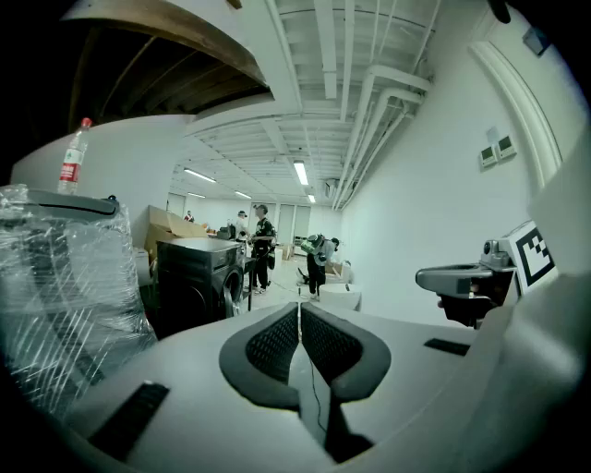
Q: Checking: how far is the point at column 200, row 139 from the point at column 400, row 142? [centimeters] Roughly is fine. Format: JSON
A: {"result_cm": 334}
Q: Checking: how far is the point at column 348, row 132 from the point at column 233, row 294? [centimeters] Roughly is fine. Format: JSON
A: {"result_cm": 254}
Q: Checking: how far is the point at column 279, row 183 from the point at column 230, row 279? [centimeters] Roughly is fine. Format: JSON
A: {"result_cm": 406}
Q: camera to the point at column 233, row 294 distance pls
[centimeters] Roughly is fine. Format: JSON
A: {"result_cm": 120}
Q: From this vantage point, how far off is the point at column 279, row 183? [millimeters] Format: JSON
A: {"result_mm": 4600}
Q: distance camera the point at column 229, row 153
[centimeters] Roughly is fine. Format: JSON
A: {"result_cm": 279}
